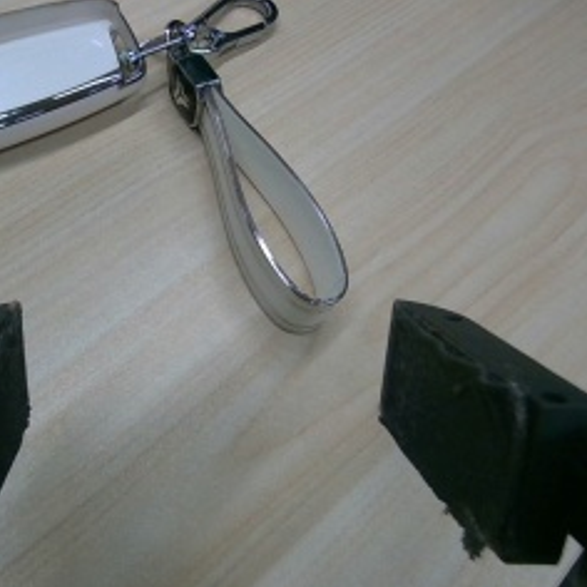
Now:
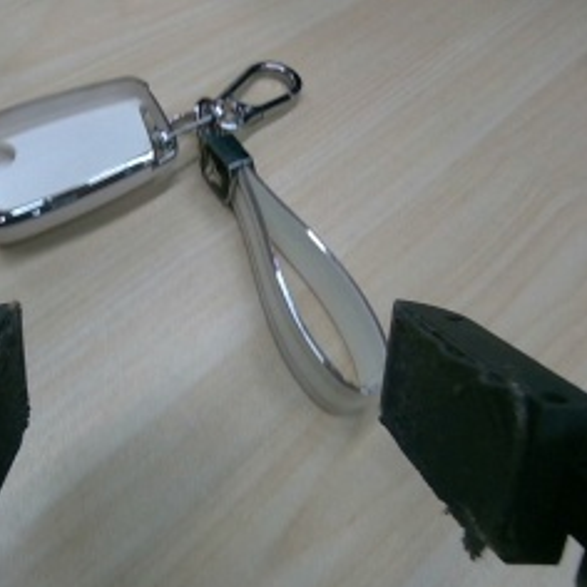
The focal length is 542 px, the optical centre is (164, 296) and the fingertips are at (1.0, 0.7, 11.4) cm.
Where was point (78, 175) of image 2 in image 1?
[43, 91]
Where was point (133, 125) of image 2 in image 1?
[101, 45]
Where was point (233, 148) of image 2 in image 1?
[202, 69]
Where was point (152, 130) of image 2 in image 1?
[121, 51]
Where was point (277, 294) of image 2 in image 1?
[241, 219]
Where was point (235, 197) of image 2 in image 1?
[202, 121]
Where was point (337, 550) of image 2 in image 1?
[285, 458]
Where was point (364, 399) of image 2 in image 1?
[321, 314]
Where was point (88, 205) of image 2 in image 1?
[53, 123]
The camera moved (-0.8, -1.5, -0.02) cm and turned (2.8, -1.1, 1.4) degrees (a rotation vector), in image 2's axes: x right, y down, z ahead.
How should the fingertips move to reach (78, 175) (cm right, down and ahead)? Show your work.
Match in image 1: (43, 91)
Lens distortion: small
With the camera's turn undone = (43, 91) rotated by (-2.8, 1.1, -1.4) degrees = (51, 124)
Disparity in y = 124 - 175 = -51 px
Pixels from centre = 124 - 296 = -172 px
Depth = (focal length × move down - pixels from centre × move ahead) / disparity = (542 × (-1.5) - (-172) × (-0.02)) / (-51) = (-813 - 3.44) / (-51) = -816.44 / (-51) = 16.0 cm
Right of the camera = (x - centre x) × depth / focal length = (78 - 164) × 16.0 / 542 = -2.5 cm
Down from the camera = (y - centre y) × depth / focal length = (175 - 296) × 16.0 / 542 = -3.6 cm
Offset = (right, down, depth) - fingertips = (-2.5, -3.6, 16.0) - (1.0, 0.7, 11.4) = (-3.5, -4.3, 4.6) cm
Between the fingers? no
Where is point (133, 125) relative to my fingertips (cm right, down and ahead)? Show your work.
Match in image 1: (101, 45)
Lens distortion: small
With the camera's turn undone = (101, 45) rotated by (-2.8, 1.1, -1.4) degrees = (107, 78)
Disparity in y = 78 - 125 = -47 px
Pixels from centre = 78 - 296 = -218 px
Depth = (focal length × move down - pixels from centre × move ahead) / disparity = (542 × (-1.5) - (-218) × (-0.02)) / (-47) = (-813 - 4.36) / (-47) = -817.36 / (-47) = 17.4 cm
Right of the camera = (x - centre x) × depth / focal length = (133 - 164) × 17.4 / 542 = -1.0 cm
Down from the camera = (y - centre y) × depth / focal length = (125 - 296) × 17.4 / 542 = -5.5 cm
Offset = (right, down, depth) - fingertips = (-1.0, -5.5, 17.4) - (1.0, 0.7, 11.4) = (-2.0, -6.2, 6.0) cm
Between the fingers? no
